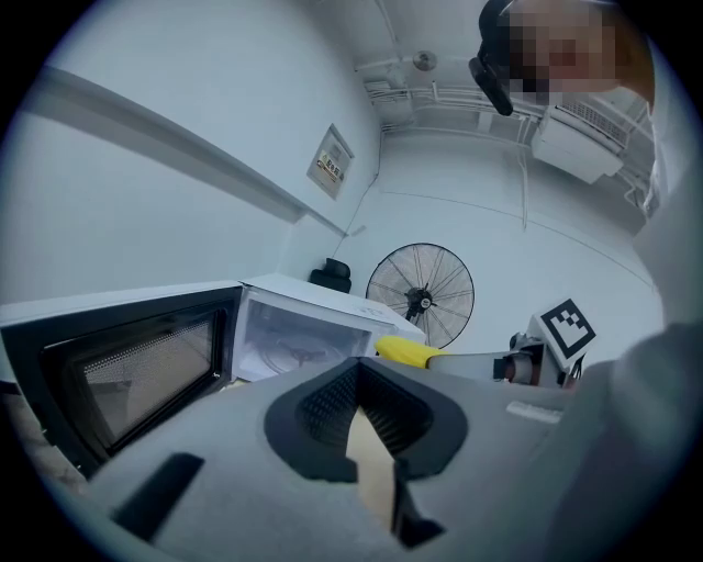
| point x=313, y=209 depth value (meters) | 1.29 |
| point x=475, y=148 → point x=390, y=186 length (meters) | 1.15 |
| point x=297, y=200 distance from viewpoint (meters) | 1.14 |
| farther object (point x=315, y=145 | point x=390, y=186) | point x=390, y=186 |
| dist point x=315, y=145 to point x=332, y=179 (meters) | 0.36 |
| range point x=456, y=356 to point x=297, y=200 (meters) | 1.32 |
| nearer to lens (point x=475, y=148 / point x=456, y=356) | point x=456, y=356 |
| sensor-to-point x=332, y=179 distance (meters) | 1.38 |
